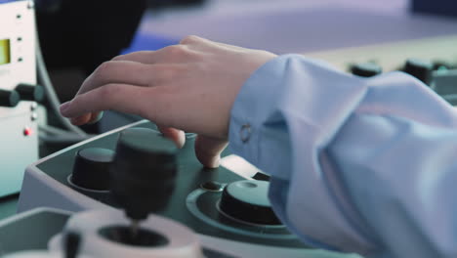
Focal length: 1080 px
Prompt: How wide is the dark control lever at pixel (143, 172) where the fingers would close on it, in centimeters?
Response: 4.1 centimeters

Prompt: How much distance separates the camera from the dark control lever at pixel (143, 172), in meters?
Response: 0.670 meters

